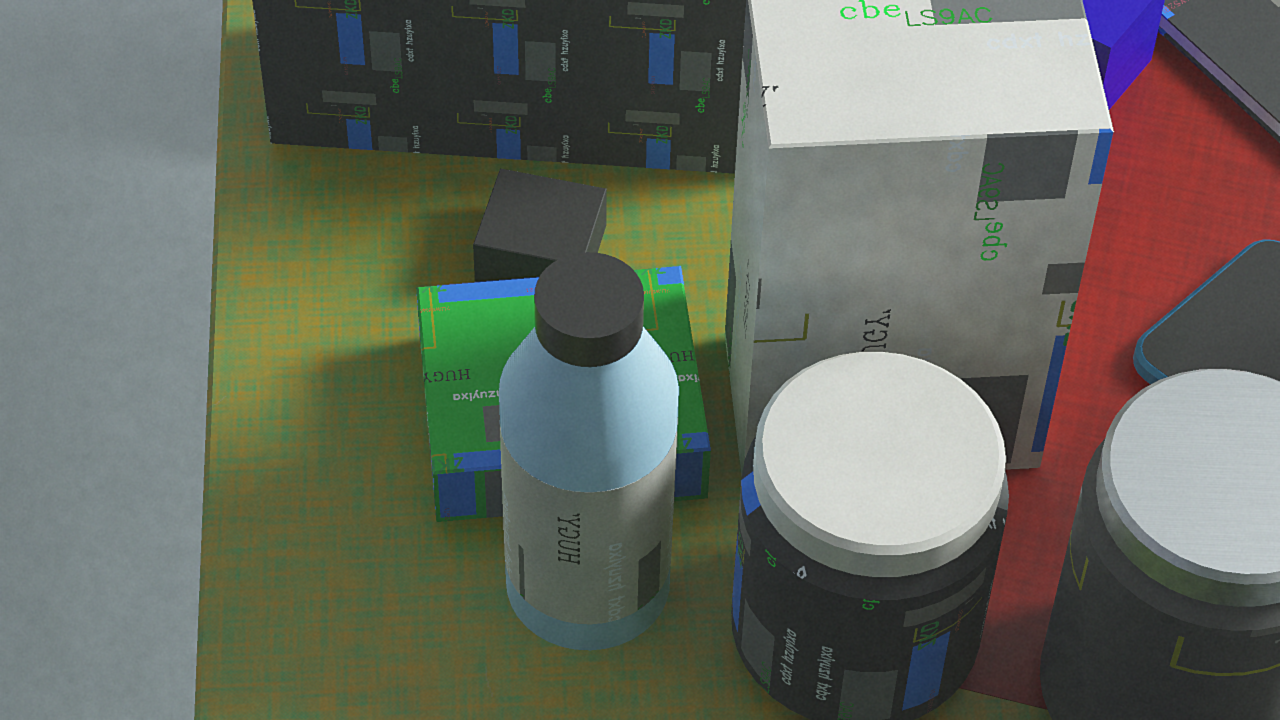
Question: Is the bottle @ <588, 459> nearer the camera than the block @ <536, 225>, or is it the reverse? Tell me briefly.
Answer: The bottle, I think.

Question: What is the true 3D distance from the bottle @ <588, 459> to the box @ <914, 196>, in centimetres? Tell me briefly.
Answer: It comes to 11.8 cm.

Question: How far would I have to move to get from the point at <953, 358> to the jar @ <868, 538> in a straight line, in centimetres? Tell me briefly.
Answer: About 10.2 cm, straight-line.

Question: How far away from the viewer does the box @ <914, 196> sit, in centimetres? Tell me briefly.
Answer: The box @ <914, 196> sits about 81.4 cm away.

Question: Distance of the jar @ <868, 538> from the lens, in centimetres? Tell me briefly.
Answer: Around 79.2 cm.

Question: Has the point at <176, 659> got more than 100 cm of space between it and the camera? Answer yes or no.
Answer: yes

Question: How far from the block @ <536, 225> is the point at <597, 348>, in centimetres? Tell me briefly.
Answer: It comes to 18.5 cm.

Question: Now determine: the point at <597, 348> or the point at <171, 668>, which is farther from the camera? Tell me briefly.
Answer: I think the point at <171, 668>.

